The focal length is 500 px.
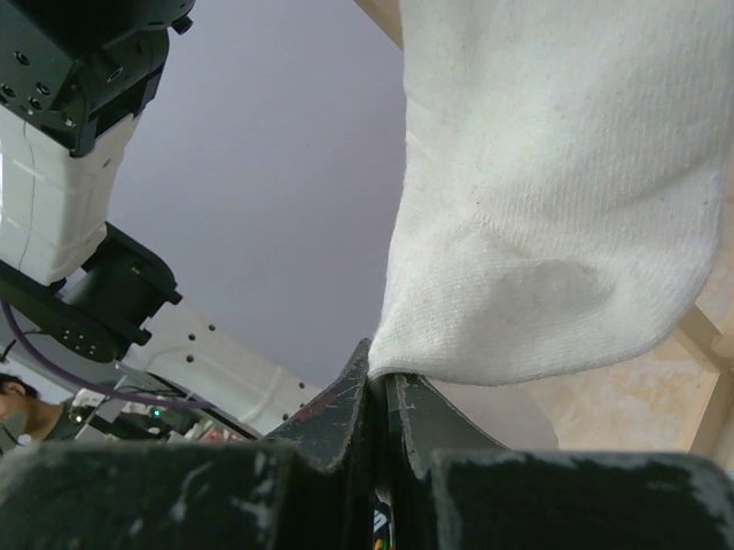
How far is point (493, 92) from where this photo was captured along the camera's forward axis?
5.67 inches

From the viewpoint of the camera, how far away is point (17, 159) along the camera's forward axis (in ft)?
0.98

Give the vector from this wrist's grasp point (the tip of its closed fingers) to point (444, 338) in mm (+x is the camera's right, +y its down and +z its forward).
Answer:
(13, -6, -30)

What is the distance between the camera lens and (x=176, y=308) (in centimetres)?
45.1

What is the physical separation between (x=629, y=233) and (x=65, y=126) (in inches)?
10.58

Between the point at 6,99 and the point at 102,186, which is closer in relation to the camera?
the point at 6,99

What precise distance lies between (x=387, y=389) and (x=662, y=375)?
0.39 metres

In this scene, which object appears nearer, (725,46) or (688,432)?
(725,46)

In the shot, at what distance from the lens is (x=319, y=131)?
69.7cm

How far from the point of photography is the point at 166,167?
0.70 meters

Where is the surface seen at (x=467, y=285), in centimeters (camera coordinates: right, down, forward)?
(2.5, 0.3, 12.4)

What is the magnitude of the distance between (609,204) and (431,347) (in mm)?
62

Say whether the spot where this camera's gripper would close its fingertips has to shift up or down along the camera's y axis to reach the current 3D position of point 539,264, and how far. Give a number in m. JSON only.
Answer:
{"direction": "up", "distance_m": 0.024}

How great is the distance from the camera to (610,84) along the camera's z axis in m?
0.12

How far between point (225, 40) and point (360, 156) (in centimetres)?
22.7

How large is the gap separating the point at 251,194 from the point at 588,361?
0.65 metres

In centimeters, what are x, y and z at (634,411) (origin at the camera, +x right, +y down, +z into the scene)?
(22.4, 11.5, 39.8)

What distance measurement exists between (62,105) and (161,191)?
19.12 inches

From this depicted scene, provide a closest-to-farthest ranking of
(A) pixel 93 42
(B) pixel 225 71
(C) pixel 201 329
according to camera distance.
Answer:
1. (A) pixel 93 42
2. (C) pixel 201 329
3. (B) pixel 225 71

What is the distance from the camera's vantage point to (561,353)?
12.4 centimetres

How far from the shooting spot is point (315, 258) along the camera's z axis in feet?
2.50

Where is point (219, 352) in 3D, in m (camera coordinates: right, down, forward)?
(-0.133, 0.070, 0.457)

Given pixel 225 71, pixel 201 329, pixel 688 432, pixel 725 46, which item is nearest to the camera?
pixel 725 46

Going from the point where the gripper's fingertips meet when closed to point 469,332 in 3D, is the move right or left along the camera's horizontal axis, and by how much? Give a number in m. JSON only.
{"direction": "right", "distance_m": 0.020}

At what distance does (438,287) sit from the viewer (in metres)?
0.13

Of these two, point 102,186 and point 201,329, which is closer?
point 102,186

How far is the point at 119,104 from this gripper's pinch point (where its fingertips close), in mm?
224
